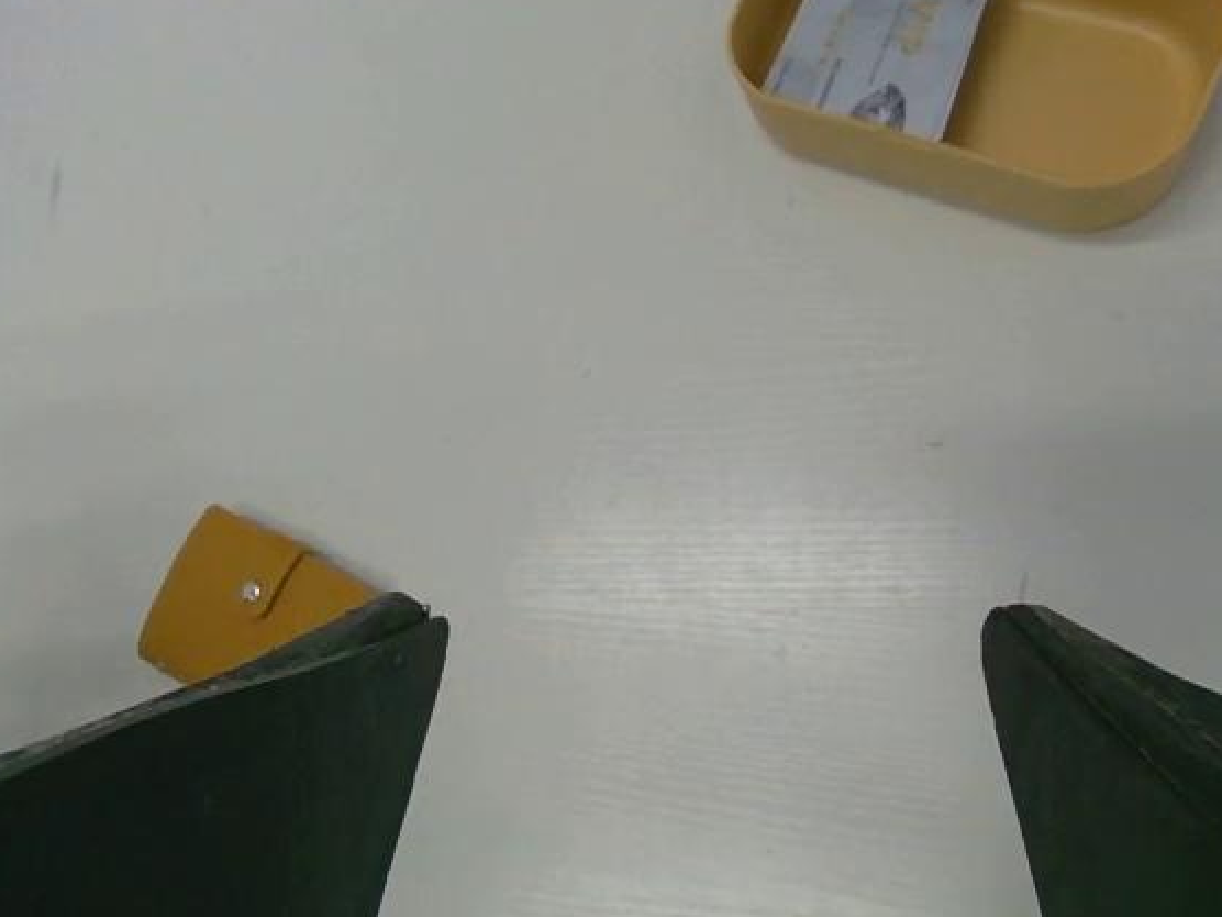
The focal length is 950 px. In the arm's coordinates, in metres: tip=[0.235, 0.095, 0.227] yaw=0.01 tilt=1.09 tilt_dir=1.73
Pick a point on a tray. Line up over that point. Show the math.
Tray: pixel (1104, 45)
Spot straight below the gripper: (876, 660)
Error right in the image ≈ 0.098 m
Error up in the image ≈ 0.247 m
Image right, in the arm's axes = (cos(yaw), sin(yaw)) = (cos(0.01), sin(0.01)) = (1.000, 0.010)
Image up, in the arm's axes = (-sin(yaw), cos(yaw)) = (-0.010, 1.000)
Move = error right × image right + error up × image up = 0.098 × (1.000, 0.010) + 0.247 × (-0.010, 1.000) = (0.096, 0.248) m
Target = tip + move = (0.235, 0.095) + (0.096, 0.248) = (0.331, 0.343) m
Length of the move = √(0.096² + 0.248²) = 0.266 m
Lined up already (within 0.02 m)? 0.266 ≥ 0.02, so no
